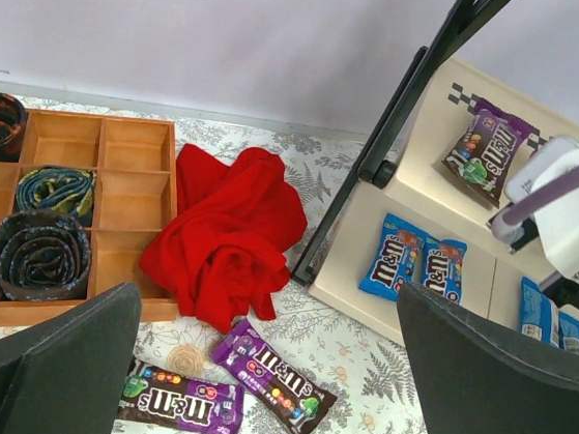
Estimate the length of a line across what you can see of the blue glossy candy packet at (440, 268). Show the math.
True span ≈ 5.0 cm
Opposite edges: (424, 267), (461, 271)
Apparent span = √((461 − 424)² + (271 − 267)²) = 37 px
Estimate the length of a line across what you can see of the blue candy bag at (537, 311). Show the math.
True span ≈ 5.1 cm
Opposite edges: (520, 311), (558, 311)
Apparent span = 558 − 520 = 38 px
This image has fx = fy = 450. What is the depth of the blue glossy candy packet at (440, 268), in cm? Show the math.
Distance from the camera = focal length × true span ÷ apparent span = 450 × 5.0 ÷ 37 = 60.8 cm
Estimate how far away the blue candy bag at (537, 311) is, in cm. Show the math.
Distance from the camera = focal length × true span ÷ apparent span = 450 × 5.1 ÷ 38 = 60.4 cm
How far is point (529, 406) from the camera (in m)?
0.073
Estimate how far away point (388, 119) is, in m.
0.387
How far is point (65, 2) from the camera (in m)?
0.542
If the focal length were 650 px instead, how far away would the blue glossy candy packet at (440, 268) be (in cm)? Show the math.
Distance from the camera = focal length × true span ÷ apparent span = 650 × 5.0 ÷ 37 = 87.8 cm
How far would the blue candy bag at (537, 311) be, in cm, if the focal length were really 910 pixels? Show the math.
Distance from the camera = focal length × true span ÷ apparent span = 910 × 5.1 ÷ 38 = 122.1 cm
